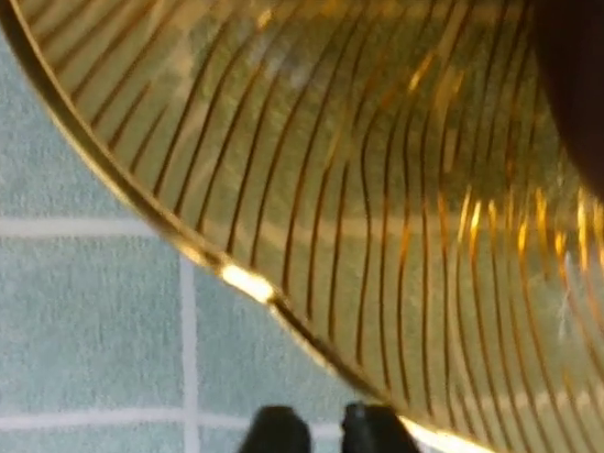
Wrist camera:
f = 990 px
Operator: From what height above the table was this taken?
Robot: 16.8 cm
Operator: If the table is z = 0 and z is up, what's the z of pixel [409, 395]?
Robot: 3.2 cm
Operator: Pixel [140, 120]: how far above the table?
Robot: 2.9 cm
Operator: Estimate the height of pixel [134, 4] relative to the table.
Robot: 1.9 cm
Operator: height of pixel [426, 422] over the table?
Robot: 3.6 cm
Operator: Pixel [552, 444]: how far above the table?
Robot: 3.4 cm
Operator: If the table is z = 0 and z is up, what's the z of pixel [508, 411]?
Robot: 2.9 cm
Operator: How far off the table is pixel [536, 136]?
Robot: 0.0 cm
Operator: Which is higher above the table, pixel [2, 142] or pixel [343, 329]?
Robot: pixel [343, 329]
